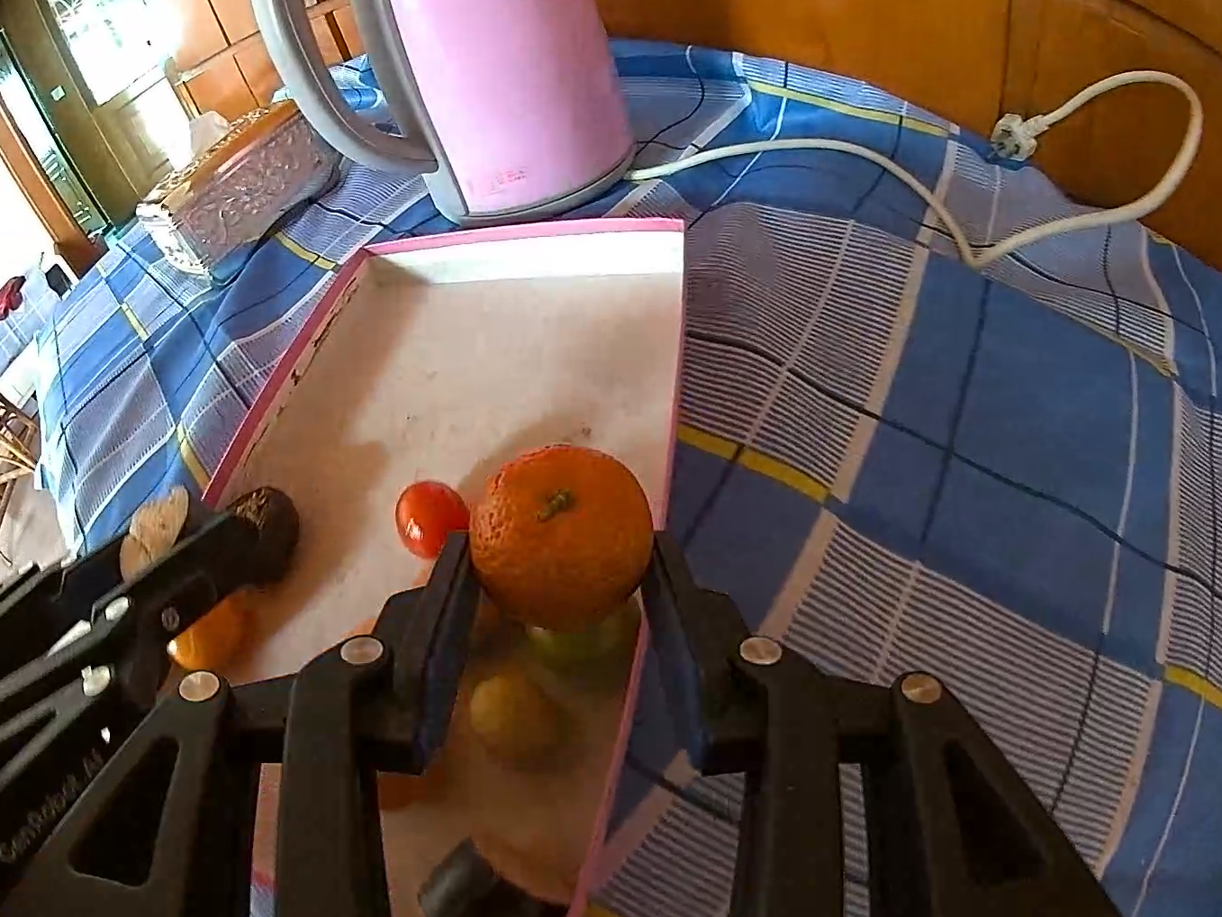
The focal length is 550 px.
Would a 5.9cm slot accommodate the orange widthwise? (Y/N)

Y.

Compute the depth of the small red tomato in camera coordinates. Roughly is fine.

Roughly 18cm.

depth from camera for the orange
Roughly is fine.

Roughly 10cm.

